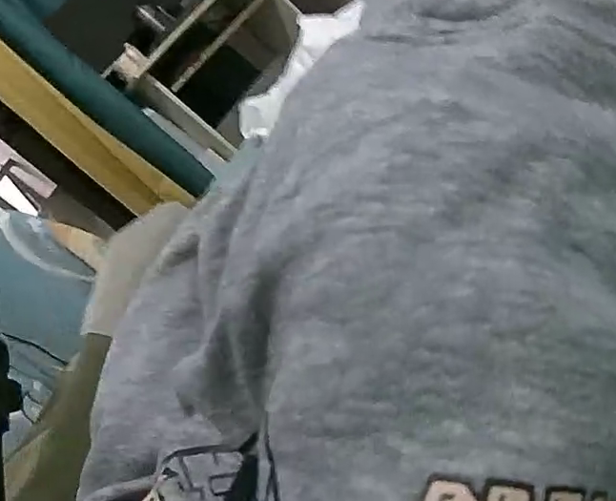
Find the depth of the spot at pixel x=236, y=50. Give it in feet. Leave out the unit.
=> 7.1
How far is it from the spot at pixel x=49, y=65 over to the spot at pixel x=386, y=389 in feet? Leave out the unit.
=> 6.4
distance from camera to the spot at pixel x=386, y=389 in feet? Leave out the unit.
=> 0.3
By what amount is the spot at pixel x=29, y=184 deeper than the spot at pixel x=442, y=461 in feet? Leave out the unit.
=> 10.2
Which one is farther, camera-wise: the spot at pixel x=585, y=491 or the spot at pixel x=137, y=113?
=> spot at pixel x=137, y=113
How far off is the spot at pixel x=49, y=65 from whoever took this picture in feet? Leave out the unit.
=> 5.6
